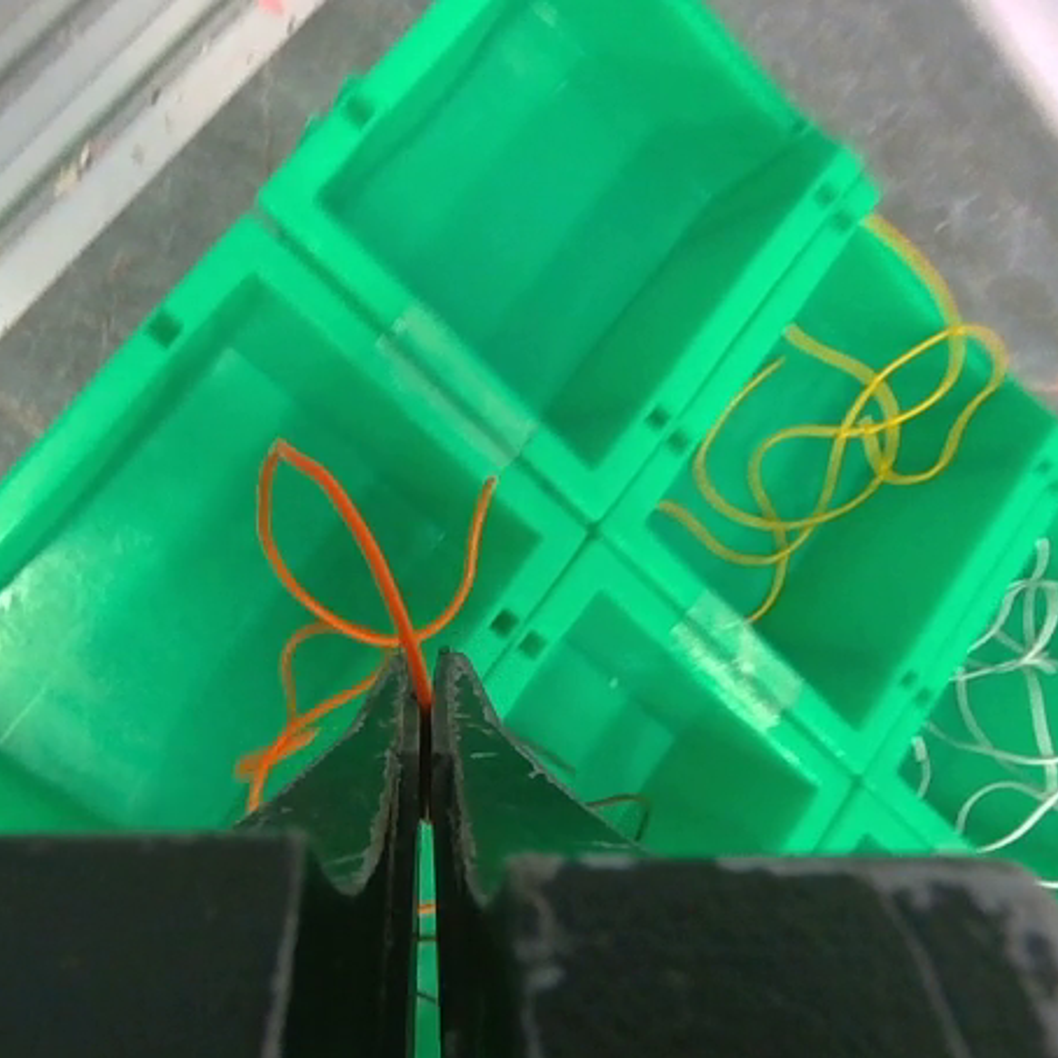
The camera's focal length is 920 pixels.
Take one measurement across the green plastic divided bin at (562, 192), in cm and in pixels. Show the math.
Real size ≈ 11.7 cm
Edge pixels: (398, 44), (723, 352)
Size in pixels = √((723 − 398)² + (352 − 44)²) = 448 px
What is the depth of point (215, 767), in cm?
29.0
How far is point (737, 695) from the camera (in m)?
0.262
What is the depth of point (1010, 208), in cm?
39.6
